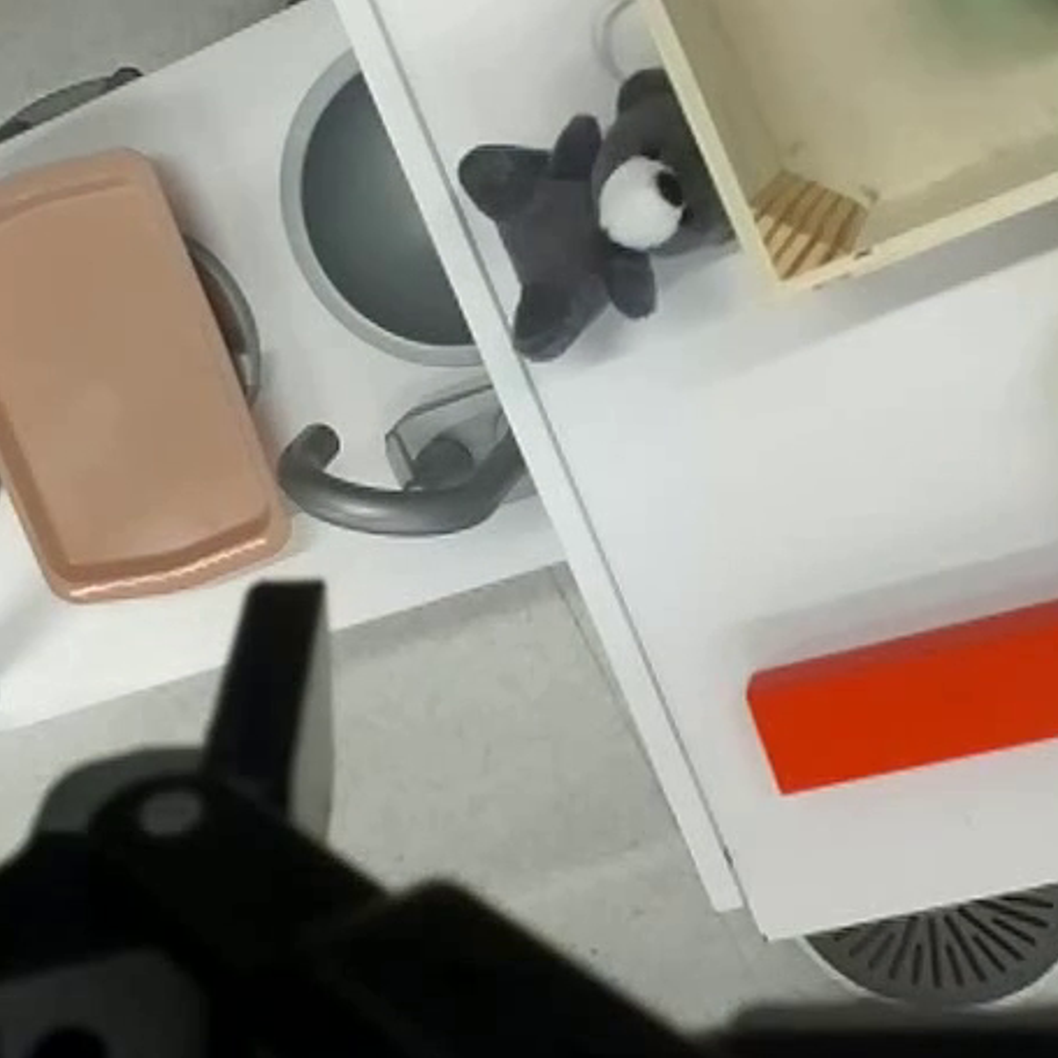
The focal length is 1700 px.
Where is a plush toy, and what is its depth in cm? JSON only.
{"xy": [604, 200], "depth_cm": 37.6}
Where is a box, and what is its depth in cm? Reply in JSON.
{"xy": [915, 96], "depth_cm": 38.3}
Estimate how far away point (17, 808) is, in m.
1.64
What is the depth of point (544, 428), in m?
0.44
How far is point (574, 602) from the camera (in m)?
1.38
